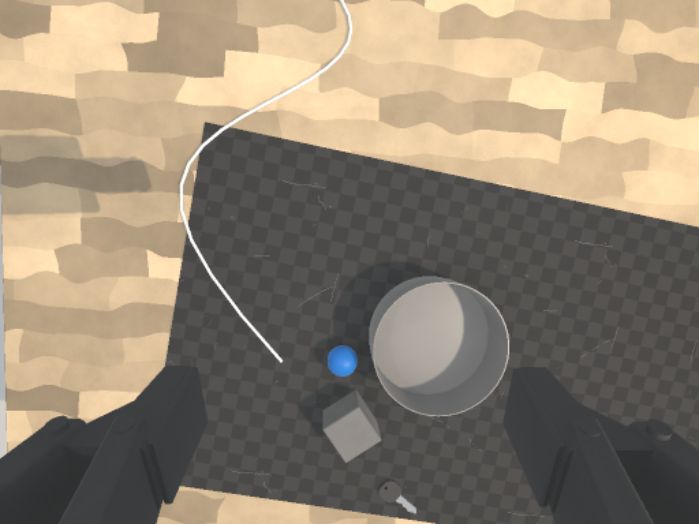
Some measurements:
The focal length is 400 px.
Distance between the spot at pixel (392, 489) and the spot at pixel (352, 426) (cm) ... 11.2cm
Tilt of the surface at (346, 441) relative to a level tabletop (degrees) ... 0 degrees
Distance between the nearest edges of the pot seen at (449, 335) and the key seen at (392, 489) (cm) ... 10.4cm
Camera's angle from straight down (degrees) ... 6 degrees
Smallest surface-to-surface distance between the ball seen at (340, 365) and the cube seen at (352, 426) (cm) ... 2.5cm
